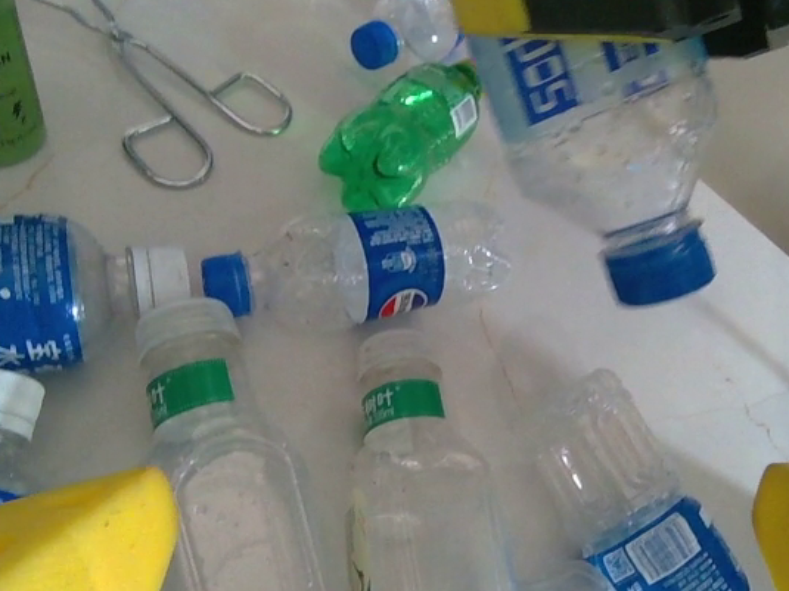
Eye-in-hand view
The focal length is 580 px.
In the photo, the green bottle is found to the left of the gripper.
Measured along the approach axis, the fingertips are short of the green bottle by 251 millimeters.
